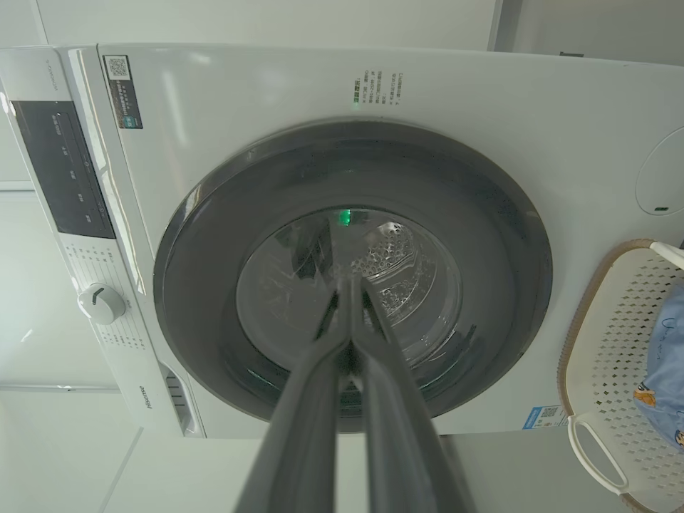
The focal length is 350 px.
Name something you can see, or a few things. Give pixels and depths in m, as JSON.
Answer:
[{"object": "dark control panel", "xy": [64, 167], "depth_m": 0.344}]

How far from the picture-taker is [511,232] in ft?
1.176

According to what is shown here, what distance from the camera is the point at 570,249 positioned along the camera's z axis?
425mm

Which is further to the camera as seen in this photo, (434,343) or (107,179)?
(434,343)

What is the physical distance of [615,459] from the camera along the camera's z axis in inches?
16.91

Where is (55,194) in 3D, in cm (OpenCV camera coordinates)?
(-30.3, -6.5, 36.1)

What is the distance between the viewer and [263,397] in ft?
1.615

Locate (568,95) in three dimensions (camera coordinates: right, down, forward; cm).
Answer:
(21.6, -15.4, 33.3)

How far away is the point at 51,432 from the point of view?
1155mm

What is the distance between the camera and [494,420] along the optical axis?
0.596m

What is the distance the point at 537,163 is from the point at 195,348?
0.439 metres

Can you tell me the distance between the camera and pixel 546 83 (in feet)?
1.068

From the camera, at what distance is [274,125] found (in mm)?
329

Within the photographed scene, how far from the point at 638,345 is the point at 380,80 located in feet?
1.640

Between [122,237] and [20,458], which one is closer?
[122,237]

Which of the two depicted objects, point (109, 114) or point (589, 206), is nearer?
point (109, 114)

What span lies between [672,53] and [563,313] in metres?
0.395
